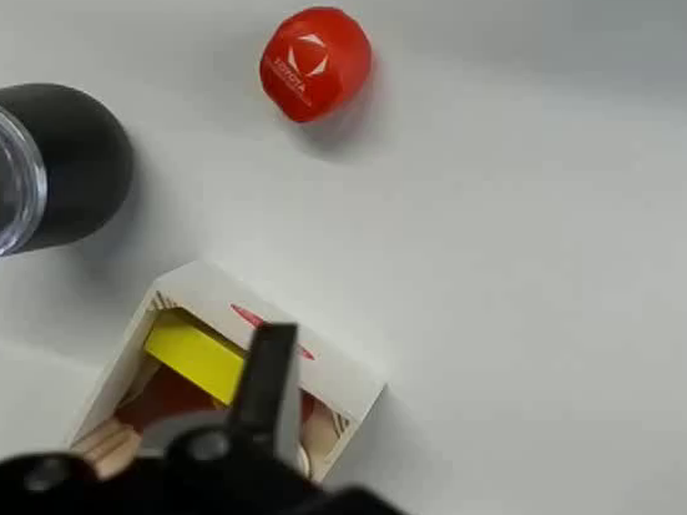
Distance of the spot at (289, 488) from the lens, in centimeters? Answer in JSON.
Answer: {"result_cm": 10.5}
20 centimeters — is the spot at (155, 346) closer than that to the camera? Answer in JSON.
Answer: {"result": false}
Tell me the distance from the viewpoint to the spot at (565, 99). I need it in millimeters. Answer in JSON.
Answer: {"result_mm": 471}
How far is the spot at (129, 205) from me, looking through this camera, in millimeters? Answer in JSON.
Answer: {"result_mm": 544}
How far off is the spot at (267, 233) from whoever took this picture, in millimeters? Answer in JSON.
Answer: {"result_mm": 526}
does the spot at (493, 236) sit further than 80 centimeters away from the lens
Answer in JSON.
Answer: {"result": false}
